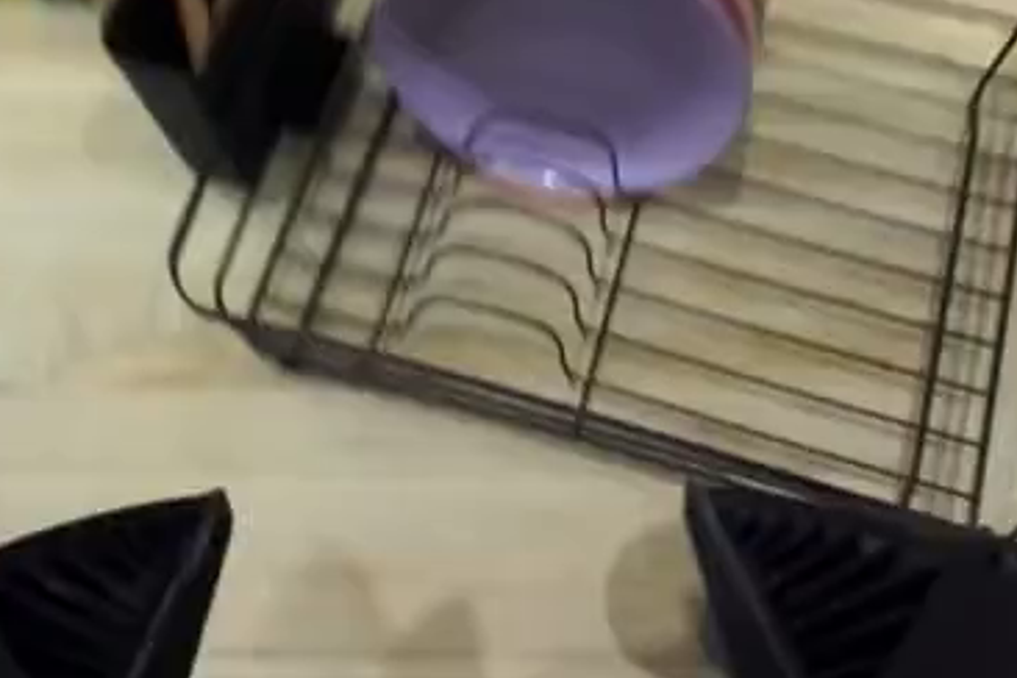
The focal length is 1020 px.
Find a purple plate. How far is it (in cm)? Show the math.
Position in the image: (557, 43)
Edges: (376, 61), (748, 61)
Size in the image = 748 - 376 = 372 px
Actual size ≈ 17.4 cm
Depth = focal length · actual size / size in the image = 1020 · 17.4 / 372 = 47.7 cm
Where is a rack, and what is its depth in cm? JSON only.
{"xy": [823, 329], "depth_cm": 52.3}
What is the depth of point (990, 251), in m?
0.535
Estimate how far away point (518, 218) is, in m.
0.546
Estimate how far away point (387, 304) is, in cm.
52.9
